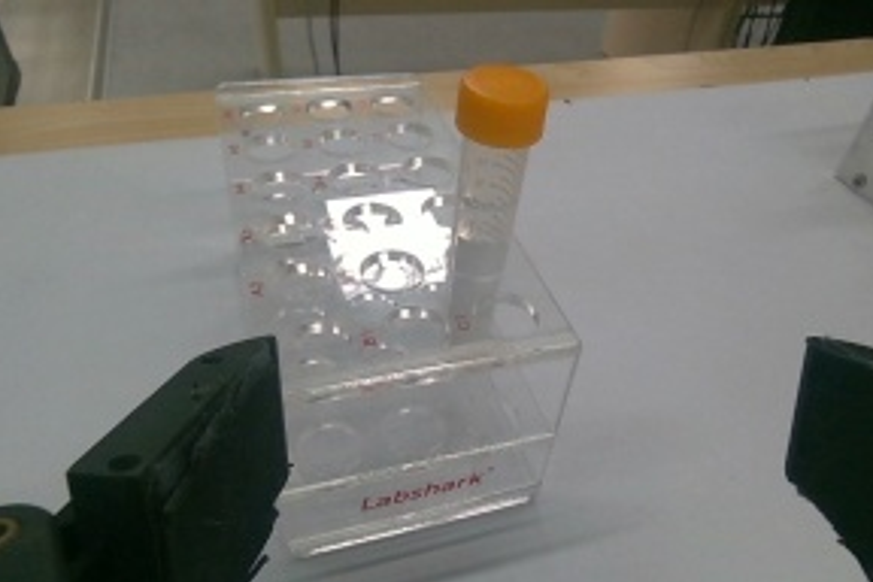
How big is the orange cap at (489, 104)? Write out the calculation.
Real size ≈ 2.0 cm
Opposite edges: (457, 100), (544, 112)
Apparent size = sqrt((544 - 457)^2 + (112 - 100)^2) = 88 px
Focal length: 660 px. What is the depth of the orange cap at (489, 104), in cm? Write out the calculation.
Distance = focal length * real size / apparent size = 660 * 2.0 / 88 = 15.0 cm
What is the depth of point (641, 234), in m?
0.33
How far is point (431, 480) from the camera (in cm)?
18.9
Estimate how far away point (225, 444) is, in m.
0.08
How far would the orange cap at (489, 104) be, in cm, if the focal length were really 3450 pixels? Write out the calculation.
Distance = focal length * real size / apparent size = 3450 * 2.0 / 88 = 78.4 cm
